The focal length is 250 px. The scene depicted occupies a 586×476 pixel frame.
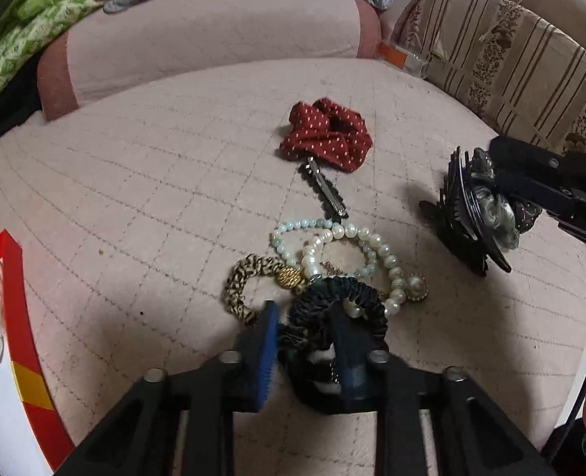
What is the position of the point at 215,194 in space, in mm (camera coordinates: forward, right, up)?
(180, -58, 32)

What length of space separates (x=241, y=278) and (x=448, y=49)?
0.647 meters

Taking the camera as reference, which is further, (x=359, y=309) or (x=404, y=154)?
(x=404, y=154)

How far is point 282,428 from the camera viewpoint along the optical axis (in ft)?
0.318

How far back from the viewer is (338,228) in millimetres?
172

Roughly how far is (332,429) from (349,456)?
0.060 ft

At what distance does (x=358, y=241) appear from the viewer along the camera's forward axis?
0.562 feet

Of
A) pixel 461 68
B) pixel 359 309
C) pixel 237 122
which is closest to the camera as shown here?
pixel 359 309

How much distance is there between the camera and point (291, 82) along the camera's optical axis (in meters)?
0.321

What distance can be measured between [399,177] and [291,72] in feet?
0.906

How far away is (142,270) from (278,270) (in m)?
0.087

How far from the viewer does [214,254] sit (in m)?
0.152

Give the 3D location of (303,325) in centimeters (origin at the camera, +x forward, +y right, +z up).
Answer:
(12.2, 0.5, -4.4)

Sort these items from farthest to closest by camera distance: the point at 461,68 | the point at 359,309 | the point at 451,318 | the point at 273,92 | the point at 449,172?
1. the point at 461,68
2. the point at 273,92
3. the point at 449,172
4. the point at 451,318
5. the point at 359,309

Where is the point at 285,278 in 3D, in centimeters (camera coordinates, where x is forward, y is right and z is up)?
(14.3, -0.4, -2.3)

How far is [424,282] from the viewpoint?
15.0 centimetres

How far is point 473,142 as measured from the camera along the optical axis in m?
0.302

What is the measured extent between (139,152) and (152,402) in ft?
0.735

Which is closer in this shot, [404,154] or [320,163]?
[320,163]

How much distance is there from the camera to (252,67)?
359mm

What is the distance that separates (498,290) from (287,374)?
0.180 m

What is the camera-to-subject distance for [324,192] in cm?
19.0
